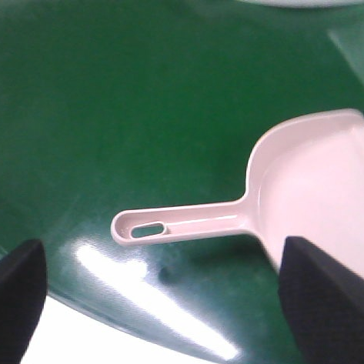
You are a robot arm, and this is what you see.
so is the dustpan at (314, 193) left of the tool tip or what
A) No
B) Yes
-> A
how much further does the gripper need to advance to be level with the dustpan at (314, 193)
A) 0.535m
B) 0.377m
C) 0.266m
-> C
